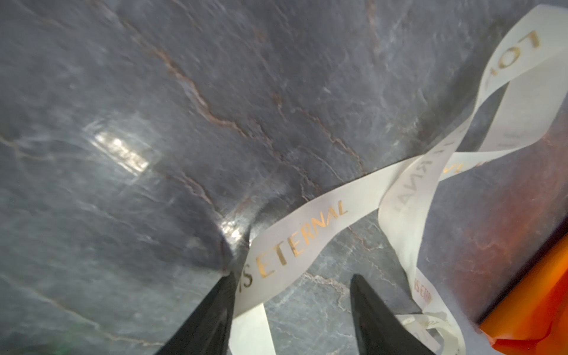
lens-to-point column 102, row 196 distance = 73mm
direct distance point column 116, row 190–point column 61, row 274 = 39mm
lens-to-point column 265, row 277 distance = 89mm
